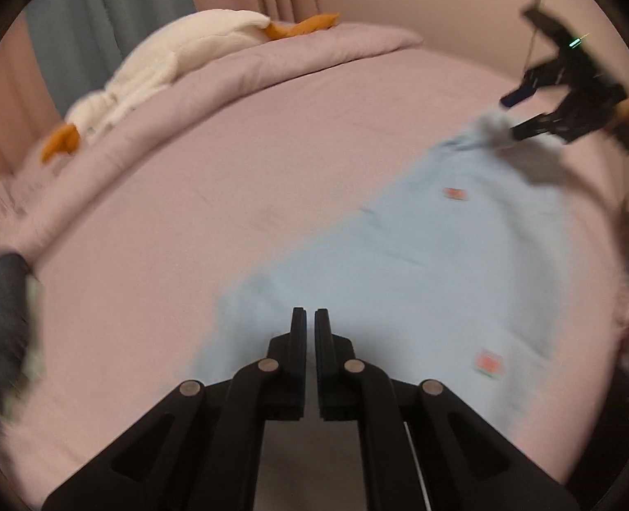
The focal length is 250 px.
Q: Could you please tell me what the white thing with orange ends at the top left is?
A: A plush toy
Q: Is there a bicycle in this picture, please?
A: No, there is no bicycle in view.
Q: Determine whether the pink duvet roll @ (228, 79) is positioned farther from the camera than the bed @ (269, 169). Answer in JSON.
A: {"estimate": true}
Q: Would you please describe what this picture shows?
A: A robot gripper faces a bed with pink bedding and a light blue cloth on it, while another gripper is at the upper right and a soft white and orange item lies at the far side.
